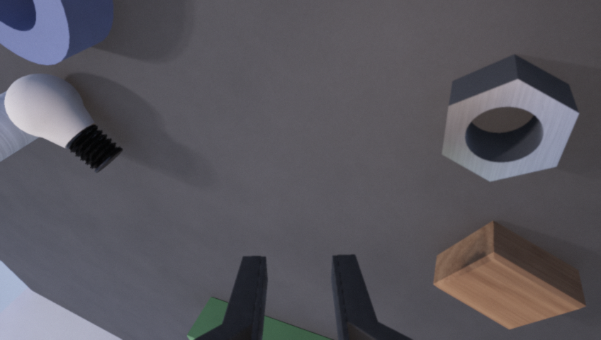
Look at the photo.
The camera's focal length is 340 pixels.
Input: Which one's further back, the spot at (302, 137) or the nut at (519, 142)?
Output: The spot at (302, 137)
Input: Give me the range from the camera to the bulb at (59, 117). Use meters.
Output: 0.145 m
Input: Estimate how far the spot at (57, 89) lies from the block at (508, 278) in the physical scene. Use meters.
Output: 0.188 m
